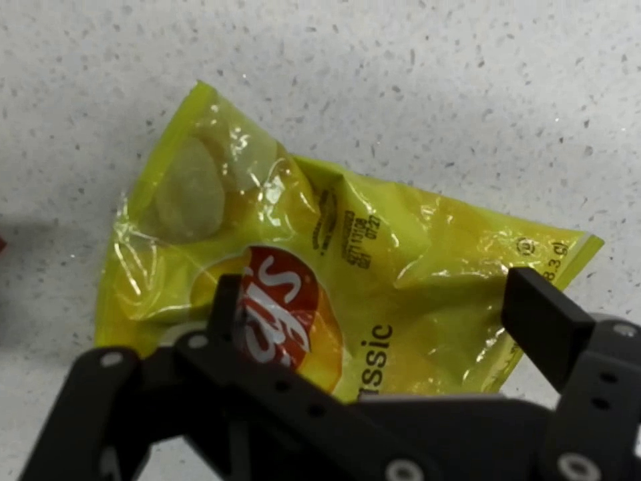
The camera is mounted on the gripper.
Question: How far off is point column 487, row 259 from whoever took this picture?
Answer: Estimated at 6.6 inches.

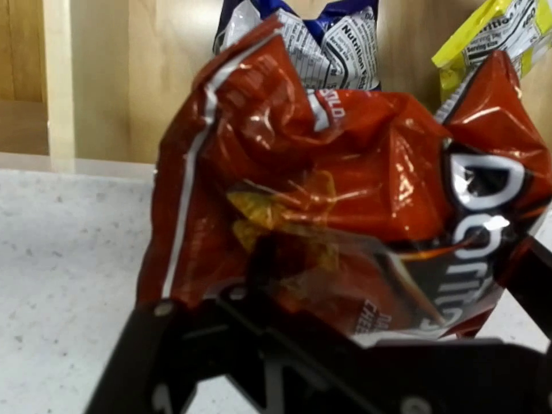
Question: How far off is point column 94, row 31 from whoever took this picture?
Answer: Estimated at 9.8 inches.

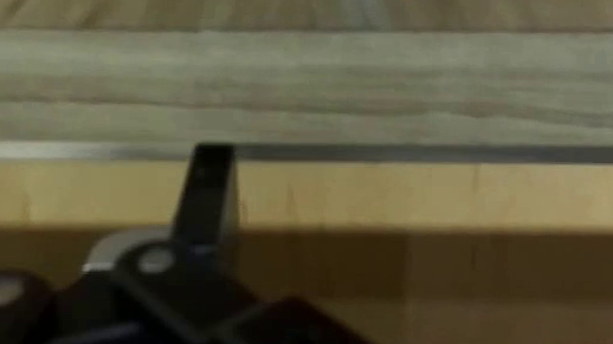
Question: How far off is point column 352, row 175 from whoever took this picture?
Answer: Estimated at 10.6 inches.

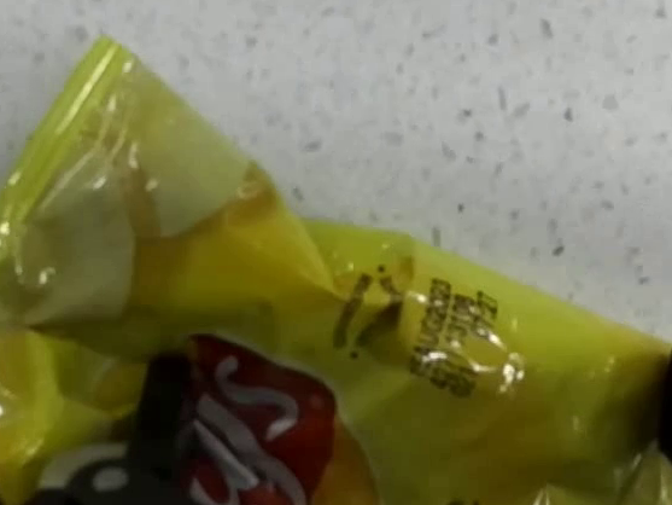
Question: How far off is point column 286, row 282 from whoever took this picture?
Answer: Estimated at 5.5 inches.

